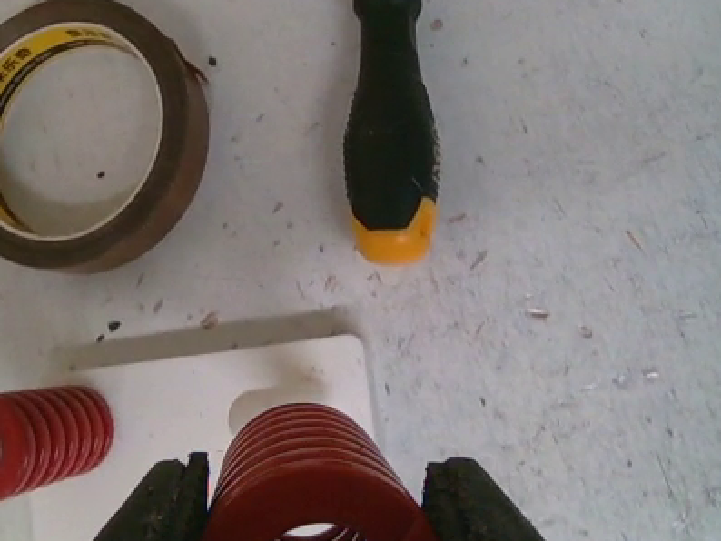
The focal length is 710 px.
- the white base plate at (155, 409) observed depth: 23 cm.
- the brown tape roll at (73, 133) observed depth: 26 cm.
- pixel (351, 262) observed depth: 24 cm.
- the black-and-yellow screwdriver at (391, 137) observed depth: 21 cm.
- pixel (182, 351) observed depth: 25 cm.
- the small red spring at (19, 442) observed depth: 18 cm.
